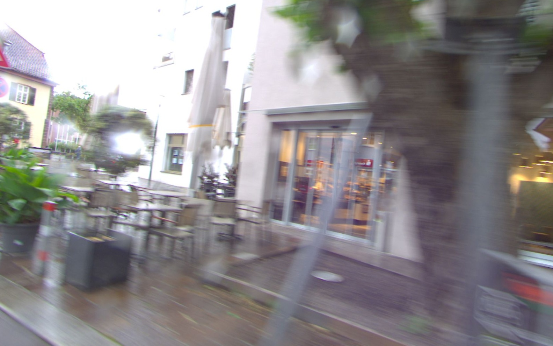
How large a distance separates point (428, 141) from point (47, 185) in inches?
191

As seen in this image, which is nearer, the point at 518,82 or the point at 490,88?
the point at 490,88

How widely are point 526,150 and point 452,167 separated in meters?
0.55

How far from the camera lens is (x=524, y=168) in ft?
7.89

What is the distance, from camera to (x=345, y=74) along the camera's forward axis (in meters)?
2.36

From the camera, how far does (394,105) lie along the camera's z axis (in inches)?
88.2

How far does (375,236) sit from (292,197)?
117 inches

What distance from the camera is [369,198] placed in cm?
766

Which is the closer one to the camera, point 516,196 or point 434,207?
point 434,207

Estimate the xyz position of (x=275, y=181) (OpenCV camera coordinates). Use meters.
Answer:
(-0.01, 0.24, 10.08)

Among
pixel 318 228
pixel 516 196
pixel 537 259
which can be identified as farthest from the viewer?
pixel 318 228

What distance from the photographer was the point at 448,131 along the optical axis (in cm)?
231

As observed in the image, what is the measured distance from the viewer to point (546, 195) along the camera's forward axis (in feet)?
44.1

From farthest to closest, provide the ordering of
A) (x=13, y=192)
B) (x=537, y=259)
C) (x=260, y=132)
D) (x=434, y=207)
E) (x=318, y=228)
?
(x=260, y=132), (x=318, y=228), (x=537, y=259), (x=13, y=192), (x=434, y=207)

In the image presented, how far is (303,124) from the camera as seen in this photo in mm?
9439

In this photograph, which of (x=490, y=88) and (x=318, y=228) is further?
(x=318, y=228)

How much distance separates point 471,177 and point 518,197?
0.92 metres

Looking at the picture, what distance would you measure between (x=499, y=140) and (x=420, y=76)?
23.7 inches

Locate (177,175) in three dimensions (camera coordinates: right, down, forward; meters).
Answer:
(-5.63, 0.16, 20.11)

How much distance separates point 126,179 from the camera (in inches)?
153

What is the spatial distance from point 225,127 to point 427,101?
35.4 feet

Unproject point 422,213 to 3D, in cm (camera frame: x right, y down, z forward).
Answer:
(125, 34, 288)

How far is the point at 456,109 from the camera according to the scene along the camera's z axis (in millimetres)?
2348
